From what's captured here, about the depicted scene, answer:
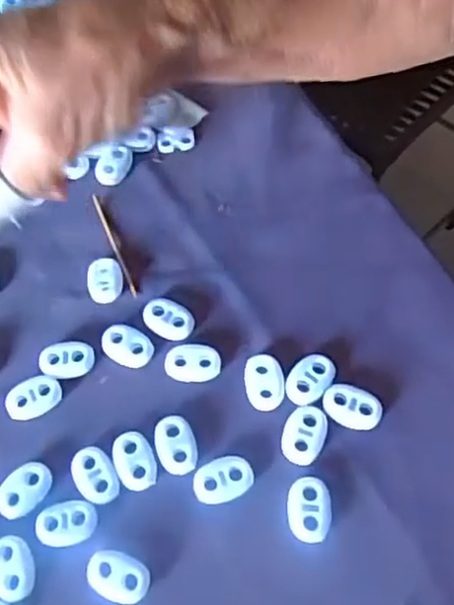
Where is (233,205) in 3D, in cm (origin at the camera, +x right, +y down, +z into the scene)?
(0.2, -4.7, 32.1)

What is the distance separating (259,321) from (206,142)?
10.3cm

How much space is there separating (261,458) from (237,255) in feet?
0.31

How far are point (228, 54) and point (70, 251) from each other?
0.11 metres

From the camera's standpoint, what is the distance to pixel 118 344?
282 millimetres

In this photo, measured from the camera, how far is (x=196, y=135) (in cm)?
33.8

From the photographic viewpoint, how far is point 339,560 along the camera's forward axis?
0.811ft

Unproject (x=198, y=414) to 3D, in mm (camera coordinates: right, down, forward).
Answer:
(-12, 44, 271)

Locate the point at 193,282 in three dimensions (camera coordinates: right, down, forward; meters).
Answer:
(-0.016, -0.009, 0.300)

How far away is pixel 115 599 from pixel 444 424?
0.453 ft

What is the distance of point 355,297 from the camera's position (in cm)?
29.9

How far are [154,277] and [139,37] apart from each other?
0.362ft

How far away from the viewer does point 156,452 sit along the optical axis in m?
0.26

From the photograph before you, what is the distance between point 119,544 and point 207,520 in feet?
0.11

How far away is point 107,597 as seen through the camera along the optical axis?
24.0 centimetres

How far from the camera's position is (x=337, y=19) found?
285mm

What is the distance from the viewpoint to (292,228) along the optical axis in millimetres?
316

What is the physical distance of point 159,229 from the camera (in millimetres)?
315
